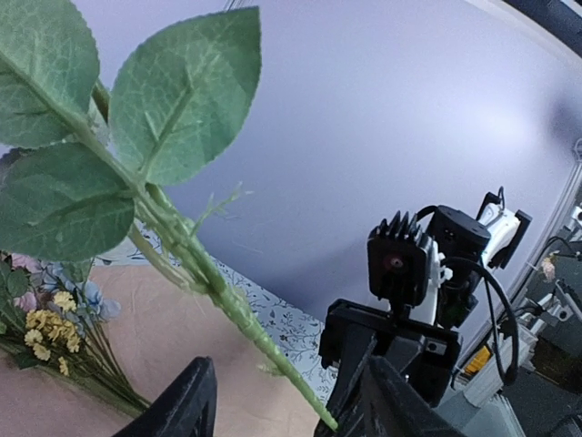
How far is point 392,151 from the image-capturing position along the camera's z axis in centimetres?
69.5

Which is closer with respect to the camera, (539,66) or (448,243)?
(448,243)

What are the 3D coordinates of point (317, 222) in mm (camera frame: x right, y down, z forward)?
(73, 20, 763)

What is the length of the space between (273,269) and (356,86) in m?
0.512

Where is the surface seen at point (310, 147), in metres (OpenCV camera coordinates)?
(0.055, -0.162, 0.740)

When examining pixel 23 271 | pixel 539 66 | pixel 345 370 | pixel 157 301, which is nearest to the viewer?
pixel 345 370

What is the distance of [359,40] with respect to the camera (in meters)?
0.671

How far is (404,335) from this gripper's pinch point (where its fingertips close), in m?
0.114

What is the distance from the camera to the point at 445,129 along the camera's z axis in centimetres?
65.6

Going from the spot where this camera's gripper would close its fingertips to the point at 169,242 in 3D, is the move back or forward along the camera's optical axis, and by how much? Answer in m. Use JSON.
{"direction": "back", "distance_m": 0.018}

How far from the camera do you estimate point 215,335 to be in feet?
1.658

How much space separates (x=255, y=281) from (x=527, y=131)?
825 mm

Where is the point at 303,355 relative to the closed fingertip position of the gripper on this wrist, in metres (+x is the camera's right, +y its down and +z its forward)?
(0.030, 0.227, 0.478)

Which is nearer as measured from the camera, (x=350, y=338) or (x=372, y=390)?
(x=372, y=390)

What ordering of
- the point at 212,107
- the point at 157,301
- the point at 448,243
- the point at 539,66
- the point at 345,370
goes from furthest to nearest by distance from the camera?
the point at 539,66 → the point at 157,301 → the point at 448,243 → the point at 345,370 → the point at 212,107

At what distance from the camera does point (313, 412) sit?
43.3cm

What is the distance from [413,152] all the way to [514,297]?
47.0 cm

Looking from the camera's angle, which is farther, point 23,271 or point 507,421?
point 507,421

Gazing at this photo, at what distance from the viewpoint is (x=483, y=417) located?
57.2 cm

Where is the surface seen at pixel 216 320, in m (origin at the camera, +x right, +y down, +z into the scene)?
(-0.131, 0.195, 0.537)

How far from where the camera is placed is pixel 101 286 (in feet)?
1.464

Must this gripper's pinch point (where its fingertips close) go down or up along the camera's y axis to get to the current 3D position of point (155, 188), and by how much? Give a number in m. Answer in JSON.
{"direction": "up", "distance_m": 0.058}

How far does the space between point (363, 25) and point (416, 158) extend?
0.361 m

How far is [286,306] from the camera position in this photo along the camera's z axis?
28.48 inches

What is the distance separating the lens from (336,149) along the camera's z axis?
72.6cm

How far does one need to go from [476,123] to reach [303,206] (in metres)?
0.480
